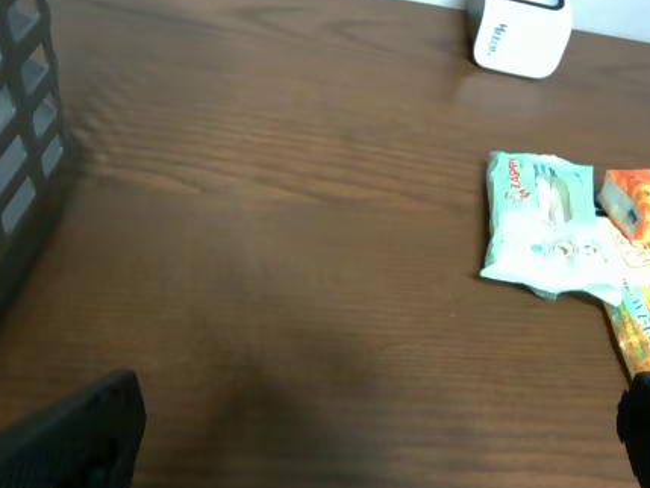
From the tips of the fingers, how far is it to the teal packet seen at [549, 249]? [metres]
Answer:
It measures 0.225 metres.
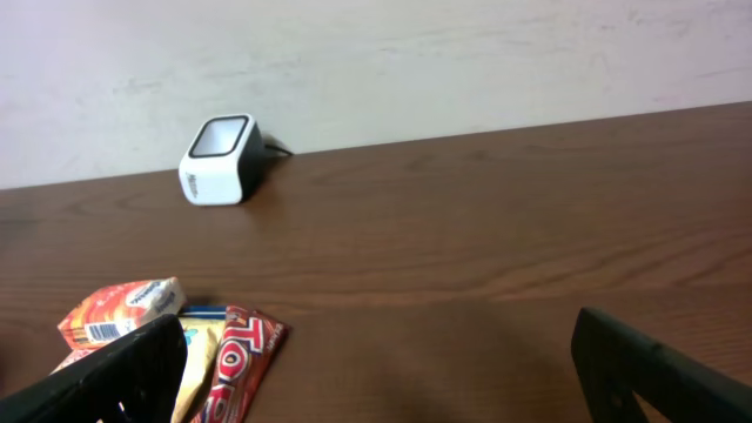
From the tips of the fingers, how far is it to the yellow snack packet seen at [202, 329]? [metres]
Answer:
It measures 0.244 metres.
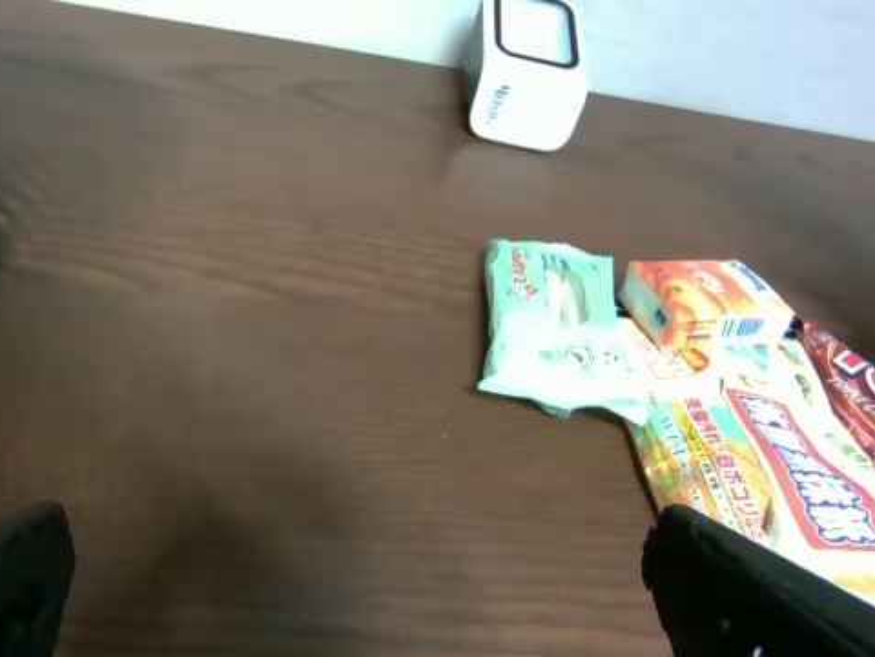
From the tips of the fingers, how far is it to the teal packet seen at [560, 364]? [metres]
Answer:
It measures 0.223 metres.
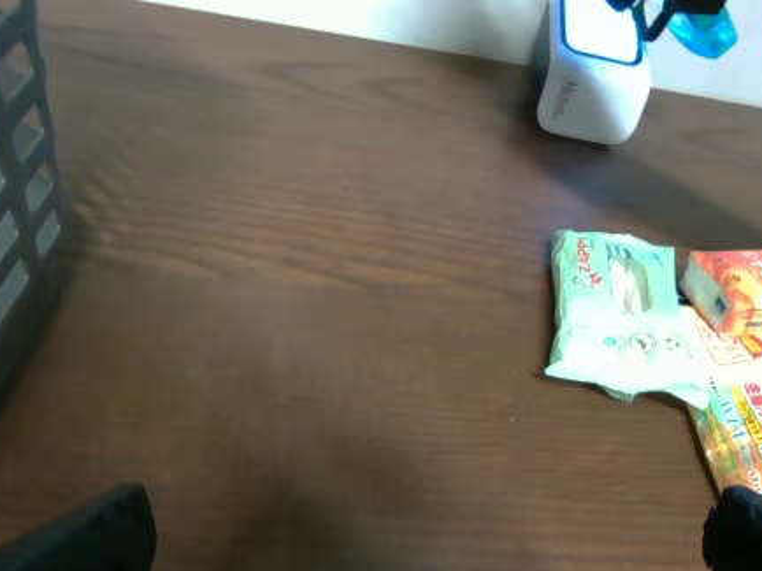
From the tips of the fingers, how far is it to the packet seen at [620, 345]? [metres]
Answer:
It measures 0.223 metres.
